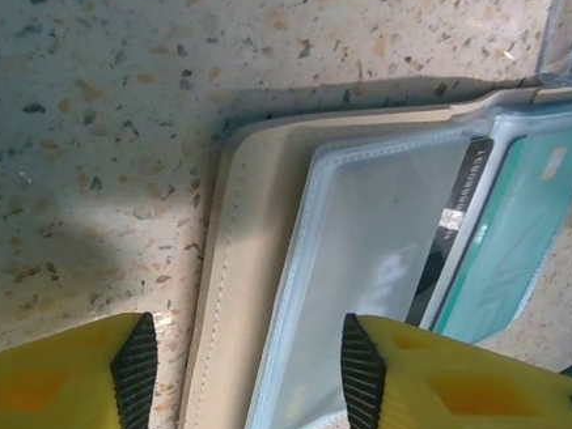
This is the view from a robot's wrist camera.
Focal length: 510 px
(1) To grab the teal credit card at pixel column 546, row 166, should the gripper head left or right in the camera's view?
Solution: right
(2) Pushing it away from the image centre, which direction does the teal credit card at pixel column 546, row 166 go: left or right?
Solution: right
